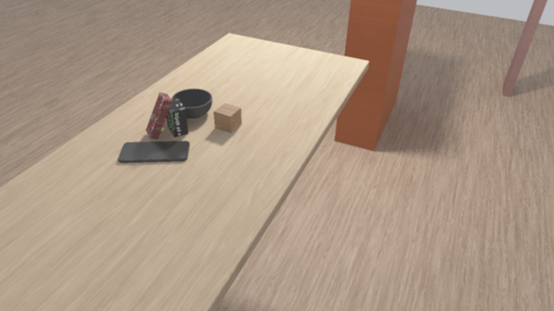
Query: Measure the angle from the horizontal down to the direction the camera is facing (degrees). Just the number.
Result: 37
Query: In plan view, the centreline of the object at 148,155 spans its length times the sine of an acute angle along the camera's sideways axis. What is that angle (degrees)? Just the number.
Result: 86
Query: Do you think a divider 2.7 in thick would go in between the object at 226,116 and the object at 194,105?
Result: no
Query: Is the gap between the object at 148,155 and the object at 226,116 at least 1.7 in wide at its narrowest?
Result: yes
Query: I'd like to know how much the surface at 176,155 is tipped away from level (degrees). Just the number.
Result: 2
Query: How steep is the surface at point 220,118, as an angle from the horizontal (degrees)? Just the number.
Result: 89
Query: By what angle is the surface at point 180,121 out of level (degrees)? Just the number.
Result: 90
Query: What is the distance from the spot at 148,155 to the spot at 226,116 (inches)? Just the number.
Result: 8.5
